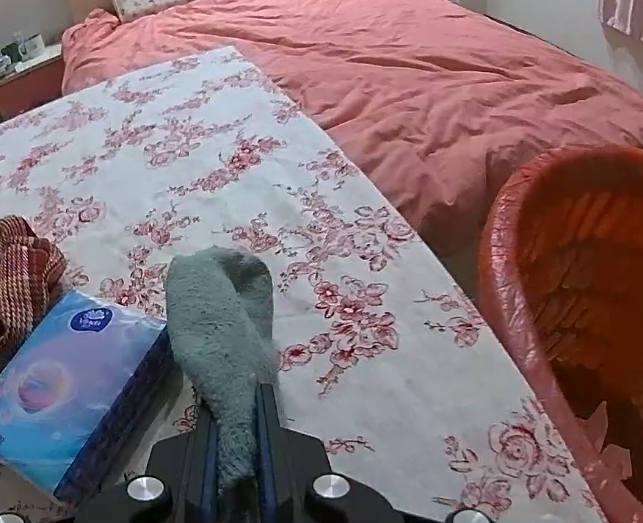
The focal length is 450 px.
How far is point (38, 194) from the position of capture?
250 mm

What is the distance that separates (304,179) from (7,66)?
213.7 cm

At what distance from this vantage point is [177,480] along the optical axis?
7.4cm

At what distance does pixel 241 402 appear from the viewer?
0.334 ft

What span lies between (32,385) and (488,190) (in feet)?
2.166

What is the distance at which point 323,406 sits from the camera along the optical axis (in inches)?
5.66

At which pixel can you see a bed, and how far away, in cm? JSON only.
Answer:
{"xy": [387, 60], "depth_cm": 104.5}

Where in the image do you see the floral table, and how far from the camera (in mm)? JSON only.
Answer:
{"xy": [167, 178], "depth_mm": 245}

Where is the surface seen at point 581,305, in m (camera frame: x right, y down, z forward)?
(0.227, 0.034, 0.344)

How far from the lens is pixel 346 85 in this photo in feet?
3.040

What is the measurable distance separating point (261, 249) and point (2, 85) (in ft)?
6.866

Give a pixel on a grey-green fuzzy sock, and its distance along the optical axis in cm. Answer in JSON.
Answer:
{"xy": [222, 339], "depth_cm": 11.7}

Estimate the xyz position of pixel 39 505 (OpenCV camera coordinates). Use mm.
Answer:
(-92, 82, 114)

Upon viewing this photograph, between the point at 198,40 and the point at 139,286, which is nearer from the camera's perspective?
the point at 139,286

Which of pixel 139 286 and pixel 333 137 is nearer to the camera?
pixel 139 286

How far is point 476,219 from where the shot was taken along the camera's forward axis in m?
0.663

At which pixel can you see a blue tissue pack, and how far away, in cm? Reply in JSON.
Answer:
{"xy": [72, 398], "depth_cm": 12.5}

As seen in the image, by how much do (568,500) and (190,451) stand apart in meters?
0.117

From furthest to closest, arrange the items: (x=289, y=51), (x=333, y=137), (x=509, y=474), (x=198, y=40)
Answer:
1. (x=198, y=40)
2. (x=289, y=51)
3. (x=333, y=137)
4. (x=509, y=474)

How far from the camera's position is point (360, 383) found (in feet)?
0.490

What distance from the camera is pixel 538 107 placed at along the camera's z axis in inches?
32.11
